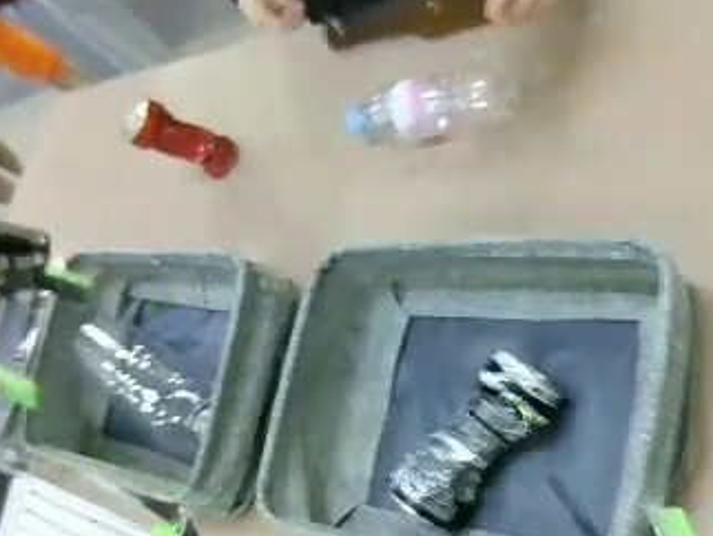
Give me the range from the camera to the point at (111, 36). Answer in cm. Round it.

226

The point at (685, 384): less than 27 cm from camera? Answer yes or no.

no

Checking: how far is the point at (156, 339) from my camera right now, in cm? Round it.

85

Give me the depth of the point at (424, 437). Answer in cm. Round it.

61

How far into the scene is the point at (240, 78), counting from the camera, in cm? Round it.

99

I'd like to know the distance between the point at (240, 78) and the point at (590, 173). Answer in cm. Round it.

52

